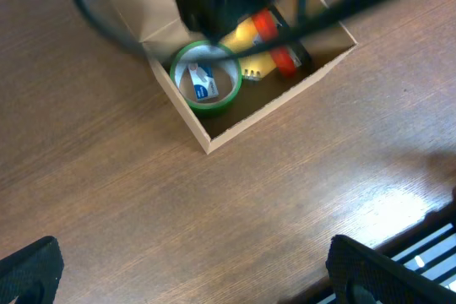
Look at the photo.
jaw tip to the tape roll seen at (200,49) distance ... 31 cm
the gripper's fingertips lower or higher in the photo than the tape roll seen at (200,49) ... lower
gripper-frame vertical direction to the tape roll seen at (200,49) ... up
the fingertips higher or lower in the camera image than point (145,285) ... higher
